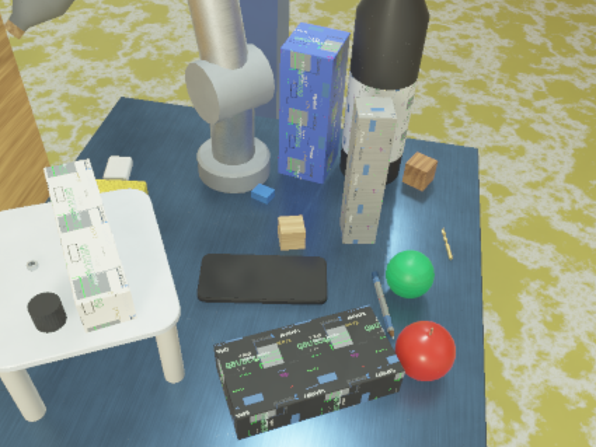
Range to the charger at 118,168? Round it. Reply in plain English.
Along the camera's viewing axis, the charger at 118,168 is 33 in out.
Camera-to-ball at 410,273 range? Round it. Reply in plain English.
The image puts the ball at 410,273 at a depth of 27 in.
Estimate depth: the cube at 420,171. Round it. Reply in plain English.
The distance from the camera to the cube at 420,171 is 33 in.
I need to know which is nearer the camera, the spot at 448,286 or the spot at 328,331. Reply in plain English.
Weighing the spot at 448,286 against the spot at 328,331 for camera distance, the nearer is the spot at 328,331.
